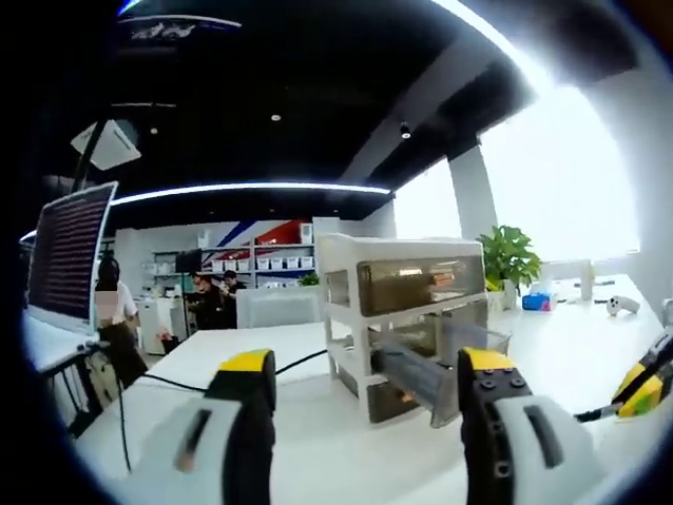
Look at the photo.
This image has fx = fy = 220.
### What distance separates the potted plant seen at 508,258 from the camera?
(A) 0.70 meters
(B) 1.40 meters
A

### Please tell me whether the spot at pixel 261,293 or the spot at pixel 392,348 is farther from the camera.
(A) the spot at pixel 261,293
(B) the spot at pixel 392,348
A

### Tell me the distance from the camera to the spot at pixel 286,178.
(A) 8.39 meters
(B) 17.74 meters
(C) 3.97 meters
(D) 1.88 meters
C

### Let me know whether the spot at pixel 208,306 is farther from the camera than 5 meters.
(A) No
(B) Yes
A

### Looking at this photo, what's the depth of the spot at pixel 398,159?
(A) 5.89 meters
(B) 3.39 meters
B

### need distance the potted plant seen at 508,258 to the spot at pixel 253,245
(A) 1.10 meters
(B) 2.34 meters
(C) 4.97 meters
C

